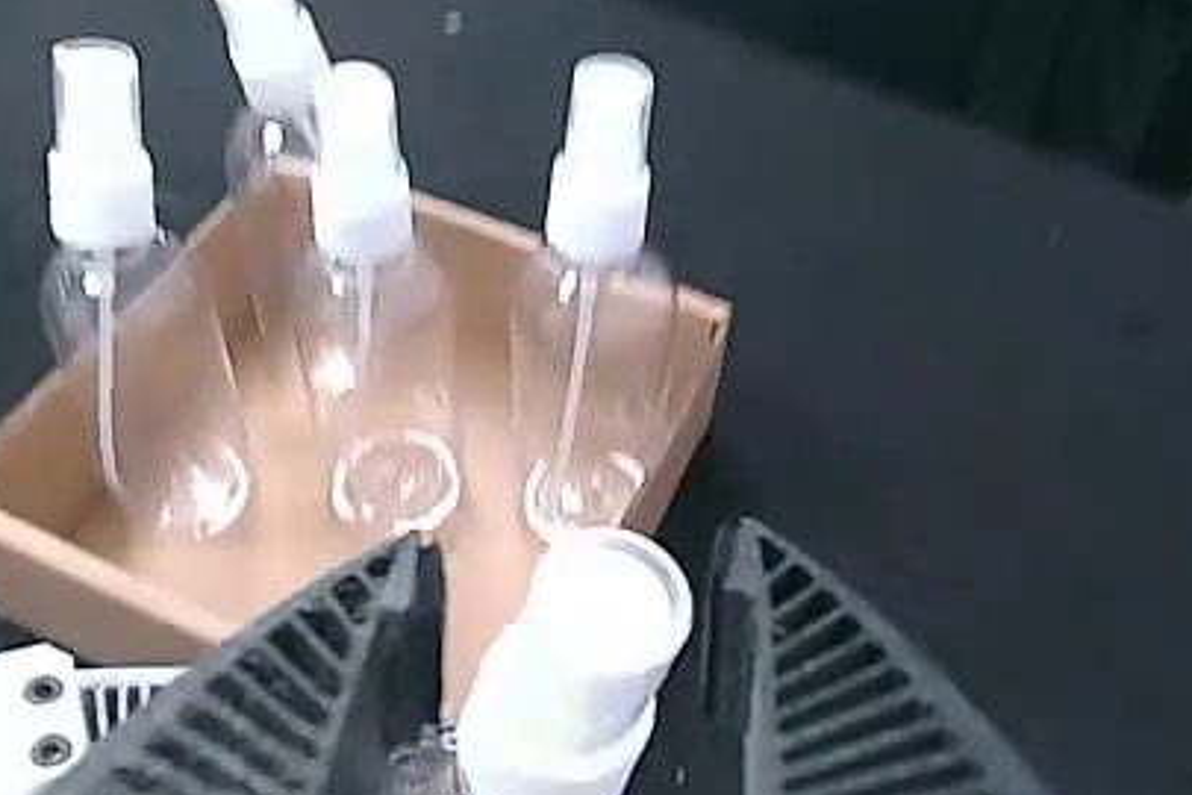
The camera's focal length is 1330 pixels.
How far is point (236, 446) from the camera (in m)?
0.357
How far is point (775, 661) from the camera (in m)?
0.109
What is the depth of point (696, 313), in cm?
35.9
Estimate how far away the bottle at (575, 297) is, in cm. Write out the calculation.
True span ≈ 4.0 cm
Edges: (516, 297), (675, 297)
Apparent span = 675 - 516 = 159 px
Distance = focal length · true span / apparent span = 1330 · 4.0 / 159 = 33.5 cm
